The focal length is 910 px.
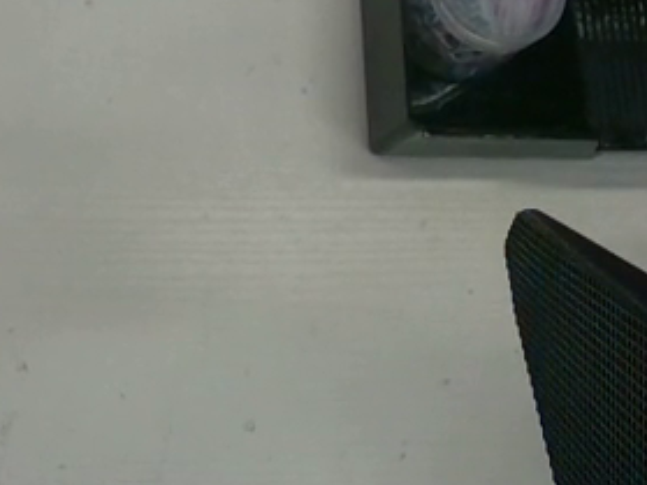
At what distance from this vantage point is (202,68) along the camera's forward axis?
1.262ft

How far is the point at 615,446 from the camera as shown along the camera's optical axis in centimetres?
10.9

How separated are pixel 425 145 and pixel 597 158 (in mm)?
98

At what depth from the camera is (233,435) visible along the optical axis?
1.212 feet

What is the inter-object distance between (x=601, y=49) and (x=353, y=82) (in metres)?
0.120

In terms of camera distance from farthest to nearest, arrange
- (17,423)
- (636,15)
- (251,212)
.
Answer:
(636,15) > (251,212) > (17,423)

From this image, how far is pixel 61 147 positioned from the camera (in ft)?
1.199

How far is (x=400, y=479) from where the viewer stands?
38.5cm

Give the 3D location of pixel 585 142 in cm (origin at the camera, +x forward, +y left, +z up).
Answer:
(38.3, -11.0, 4.2)

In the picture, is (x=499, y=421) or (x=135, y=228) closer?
(x=135, y=228)

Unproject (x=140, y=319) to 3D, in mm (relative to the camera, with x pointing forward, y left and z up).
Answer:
(366, 74, -30)

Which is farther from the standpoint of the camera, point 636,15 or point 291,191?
point 636,15

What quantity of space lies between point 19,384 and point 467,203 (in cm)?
20.3

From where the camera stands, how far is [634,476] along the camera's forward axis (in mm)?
104

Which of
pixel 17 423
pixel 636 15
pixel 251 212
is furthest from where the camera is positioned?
pixel 636 15

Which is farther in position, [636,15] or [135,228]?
[636,15]

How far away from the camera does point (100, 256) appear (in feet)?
1.196

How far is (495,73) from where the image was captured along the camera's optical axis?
39.9 cm

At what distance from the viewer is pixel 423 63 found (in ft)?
1.301

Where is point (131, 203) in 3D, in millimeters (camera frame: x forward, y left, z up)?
(370, 79, 16)

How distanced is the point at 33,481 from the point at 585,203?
0.265 meters

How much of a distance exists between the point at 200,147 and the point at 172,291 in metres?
0.061

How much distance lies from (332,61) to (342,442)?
0.162m
